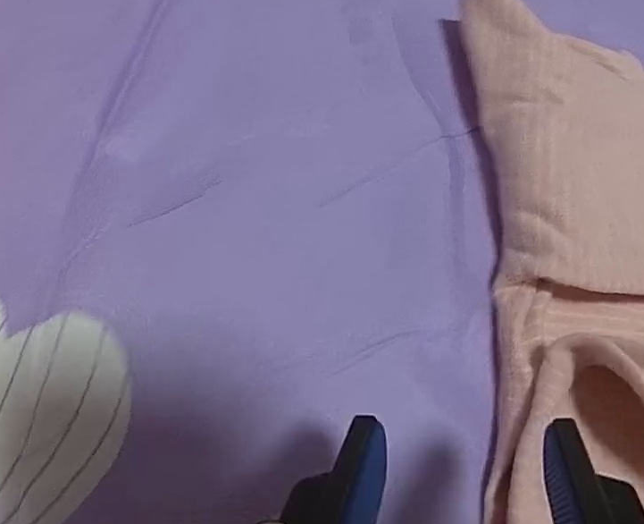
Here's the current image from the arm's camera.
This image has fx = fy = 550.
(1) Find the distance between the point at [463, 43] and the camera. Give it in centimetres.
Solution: 26 cm
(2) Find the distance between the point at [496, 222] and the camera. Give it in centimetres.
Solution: 21 cm
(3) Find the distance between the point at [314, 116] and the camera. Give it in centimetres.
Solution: 21 cm
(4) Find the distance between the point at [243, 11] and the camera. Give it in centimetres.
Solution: 23 cm
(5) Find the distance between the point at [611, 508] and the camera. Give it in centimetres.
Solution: 8 cm
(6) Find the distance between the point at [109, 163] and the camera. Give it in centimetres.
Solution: 18 cm
